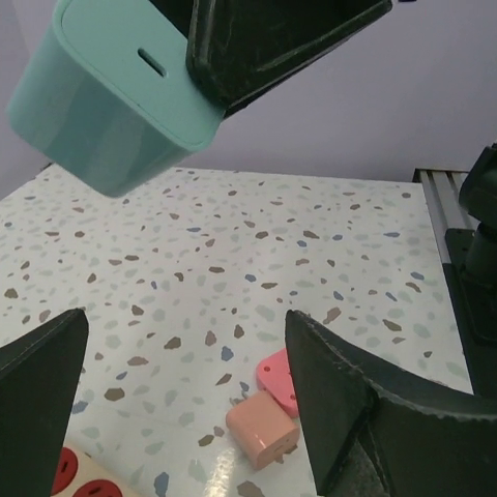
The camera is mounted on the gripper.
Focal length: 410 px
Q1. Which direction, left or right, would you tug the teal plug block @ (108, 100) to get it farther from the middle of the image?
A1. left

Q2. After exchanging the two side halves of this picture, would the right half contain the teal plug block @ (108, 100)?
A2. yes

Q3. If you guide a person sharing the camera's view toward the power strip by clock directions, with 12 straight ahead, is it closer to 3 o'clock or 9 o'clock?
A3. 9 o'clock

Q4. To focus on the teal plug block @ (108, 100) instead of the power strip, should a photographer set the lens nearer or farther?
A4. nearer

Q5. If someone wrongly assumed the power strip and the teal plug block @ (108, 100) were equally far from the camera, would they overestimate or underestimate how big the power strip is compared with the teal plug block @ (108, 100)?
A5. underestimate

Q6. Turn the image upside down: which of the power strip or the teal plug block @ (108, 100) would now appear higher?
A6. the power strip

